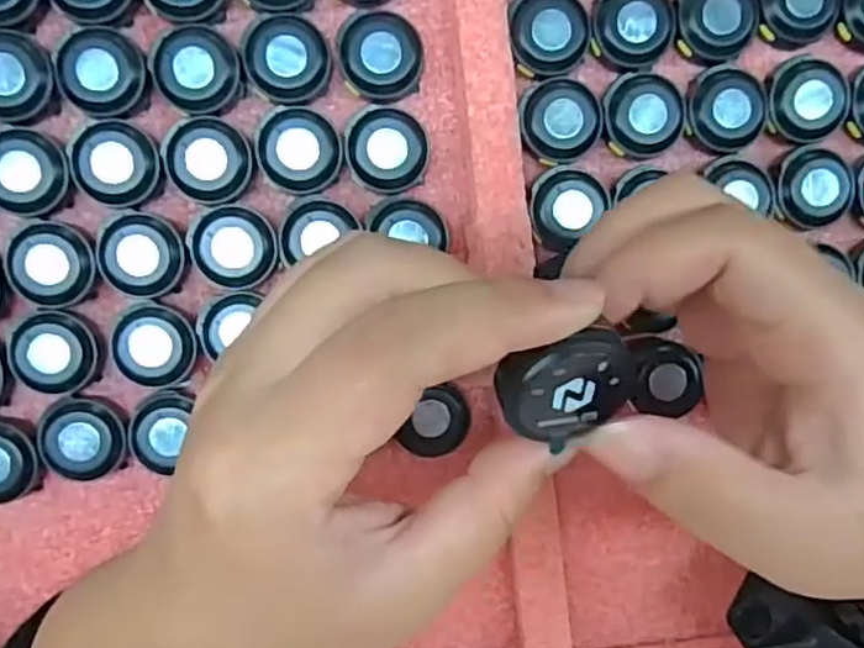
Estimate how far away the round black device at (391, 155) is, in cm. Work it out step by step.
Endpoints: (386, 108), (386, 192)
True size ≈ 3.0 cm
Size in the image = 192 − 108 = 84 px
Focal length ≈ 760 px
Distance = focal length × true size / size in the image = 760 × 3.0 / 84 = 27.1 cm
